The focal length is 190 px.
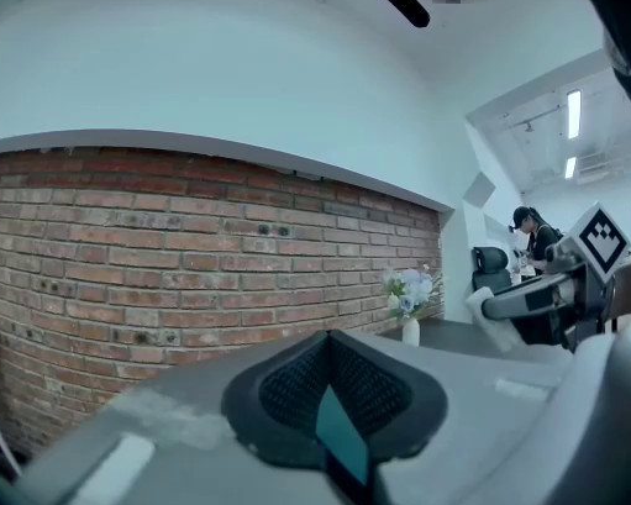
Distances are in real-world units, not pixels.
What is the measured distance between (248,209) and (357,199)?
0.478 metres

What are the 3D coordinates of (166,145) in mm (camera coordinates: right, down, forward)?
(-464, -317, 425)

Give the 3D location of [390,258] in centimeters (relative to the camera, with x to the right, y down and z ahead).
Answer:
(36.8, 3.4, 86.9)

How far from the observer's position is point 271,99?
0.500 metres

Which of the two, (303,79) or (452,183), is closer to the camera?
(303,79)

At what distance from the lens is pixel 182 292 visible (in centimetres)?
49.1

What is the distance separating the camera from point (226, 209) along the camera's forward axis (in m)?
0.564

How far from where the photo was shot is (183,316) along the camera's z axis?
1.593ft

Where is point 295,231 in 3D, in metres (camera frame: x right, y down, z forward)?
(-0.072, -0.076, 0.666)

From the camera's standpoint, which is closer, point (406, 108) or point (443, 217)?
point (406, 108)

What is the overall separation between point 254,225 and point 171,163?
357 mm

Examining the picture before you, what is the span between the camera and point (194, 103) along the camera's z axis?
15.63 inches

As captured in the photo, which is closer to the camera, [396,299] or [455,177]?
[396,299]

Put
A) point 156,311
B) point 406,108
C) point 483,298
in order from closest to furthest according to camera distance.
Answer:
point 483,298 < point 156,311 < point 406,108

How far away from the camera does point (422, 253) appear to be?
99.9 cm

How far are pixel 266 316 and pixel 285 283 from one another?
5.10 inches

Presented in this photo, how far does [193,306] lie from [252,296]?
186 mm

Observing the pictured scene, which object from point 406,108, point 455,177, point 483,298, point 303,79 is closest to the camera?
point 483,298

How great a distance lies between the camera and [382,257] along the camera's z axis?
84.3cm

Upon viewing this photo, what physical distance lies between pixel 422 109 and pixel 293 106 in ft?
3.484

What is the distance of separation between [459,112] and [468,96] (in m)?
0.175

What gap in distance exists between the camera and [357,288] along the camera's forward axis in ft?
2.517

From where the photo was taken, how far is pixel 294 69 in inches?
21.23
